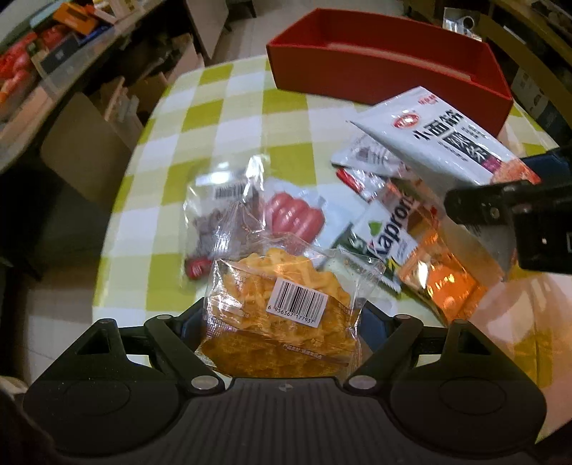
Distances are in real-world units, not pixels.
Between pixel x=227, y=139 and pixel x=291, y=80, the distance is 4.3 inches.
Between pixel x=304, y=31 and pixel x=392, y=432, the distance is 17.2 inches.
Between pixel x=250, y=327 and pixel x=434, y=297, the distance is 5.1 inches.
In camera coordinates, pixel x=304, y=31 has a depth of 11.9 inches.
